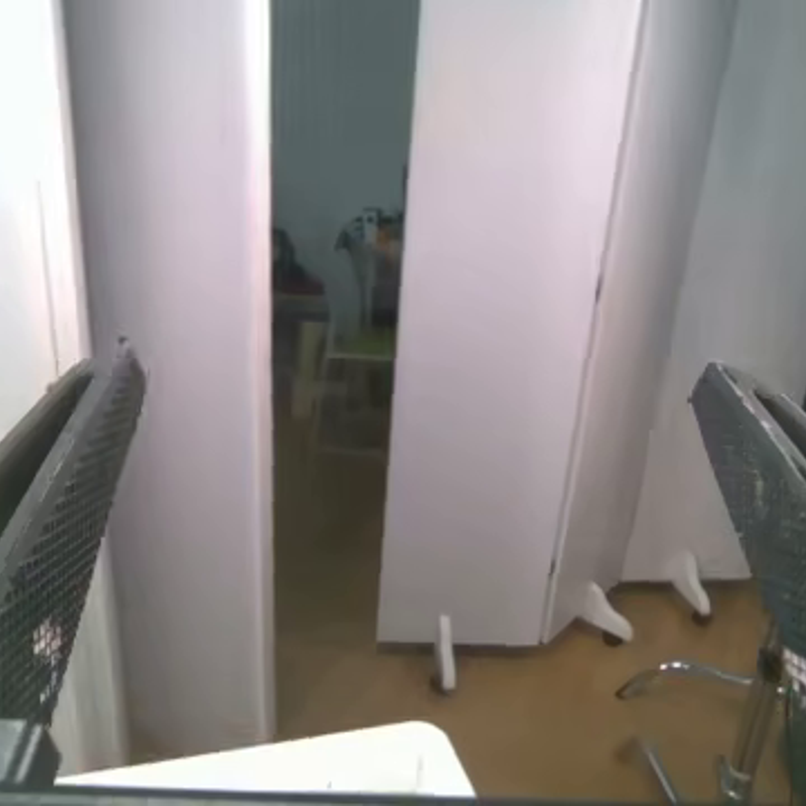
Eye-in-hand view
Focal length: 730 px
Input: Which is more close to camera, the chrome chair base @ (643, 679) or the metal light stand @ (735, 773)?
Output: the metal light stand
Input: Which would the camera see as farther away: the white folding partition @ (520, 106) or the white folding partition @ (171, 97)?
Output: the white folding partition @ (520, 106)
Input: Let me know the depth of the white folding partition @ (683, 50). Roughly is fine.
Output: 55 inches
